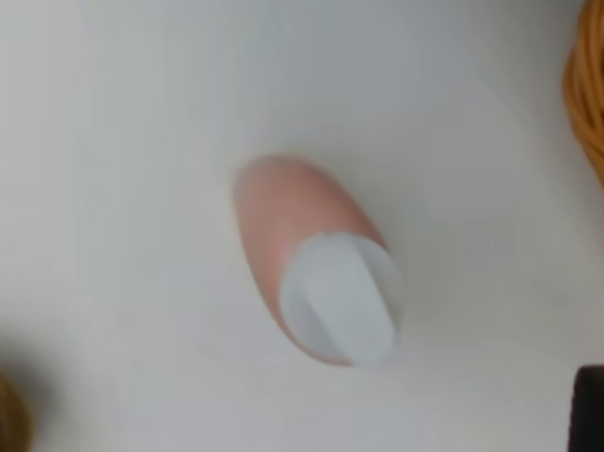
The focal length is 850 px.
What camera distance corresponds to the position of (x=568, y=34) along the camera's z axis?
312 millimetres

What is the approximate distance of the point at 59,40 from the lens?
0.919 feet

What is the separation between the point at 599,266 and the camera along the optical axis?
0.325 m

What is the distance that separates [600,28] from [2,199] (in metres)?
0.195

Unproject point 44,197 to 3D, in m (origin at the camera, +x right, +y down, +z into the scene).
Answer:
(-0.088, -0.010, 0.286)

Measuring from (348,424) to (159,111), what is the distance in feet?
0.435

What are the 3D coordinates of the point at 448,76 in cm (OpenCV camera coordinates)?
(5.2, -5.3, 30.7)

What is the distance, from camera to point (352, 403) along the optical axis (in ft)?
1.033

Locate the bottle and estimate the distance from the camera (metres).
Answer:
[318,266], 0.204 metres

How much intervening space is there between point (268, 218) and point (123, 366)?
0.085 meters

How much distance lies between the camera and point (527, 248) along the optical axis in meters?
0.319

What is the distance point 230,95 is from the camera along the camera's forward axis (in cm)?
29.2

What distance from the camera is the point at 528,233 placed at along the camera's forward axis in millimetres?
319

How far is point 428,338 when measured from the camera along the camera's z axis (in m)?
0.317

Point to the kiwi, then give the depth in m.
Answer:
[7,424], 0.258 m
